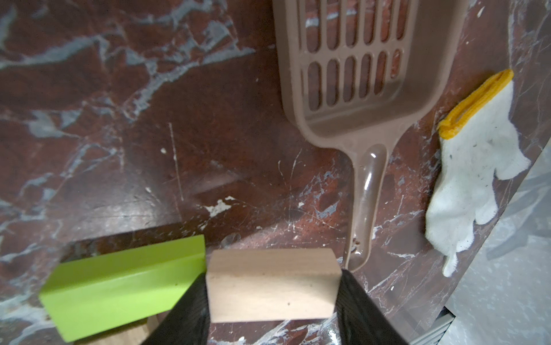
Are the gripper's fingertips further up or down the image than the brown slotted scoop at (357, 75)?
Down
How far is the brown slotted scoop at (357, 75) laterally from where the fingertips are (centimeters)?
Right: 4.5 centimeters
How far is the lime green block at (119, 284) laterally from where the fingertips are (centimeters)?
Left: 6.6 centimeters
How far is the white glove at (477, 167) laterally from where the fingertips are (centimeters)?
Right: 18.3 centimeters
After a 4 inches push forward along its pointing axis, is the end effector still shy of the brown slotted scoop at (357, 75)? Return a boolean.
False
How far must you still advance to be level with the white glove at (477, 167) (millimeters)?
Approximately 94 millimeters
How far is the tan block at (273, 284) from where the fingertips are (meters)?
Approximately 0.013 meters
